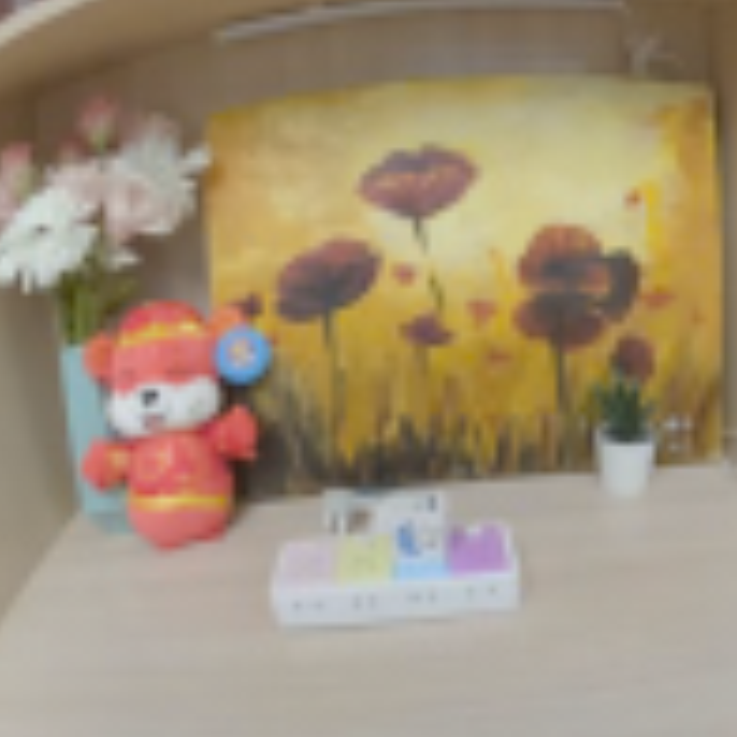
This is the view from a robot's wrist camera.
Which would the camera see as farther away: pixel (507, 139) or pixel (552, 650)?
A. pixel (552, 650)
B. pixel (507, 139)
B
How far are pixel (169, 124) and pixel (552, 116) from each other?
A. 44.2 cm
B. 91.3 cm
A
If I drew a straight line from pixel (507, 139) to pixel (477, 229), how long would it be?
A. 11.1 cm
B. 5.2 cm
A
Need depth of pixel (169, 124) from the camera.
A. 21.5 cm
B. 135.0 cm
C. 73.1 cm
D. 39.6 cm
C
What's the range from the camera to pixel (214, 439)?
A. 73.5 cm
B. 120.8 cm
C. 198.4 cm
A
What's the distance between pixel (552, 650) and pixel (214, 439)?
A. 30.1 cm
B. 44.0 cm
C. 14.1 cm
D. 20.6 cm
B
Find the depth of pixel (552, 116).
A. 69.2 cm
B. 39.4 cm
A
Tell me the distance from the camera to pixel (620, 312).
A. 33.8 cm
B. 72.2 cm
C. 329.6 cm
D. 154.3 cm
B
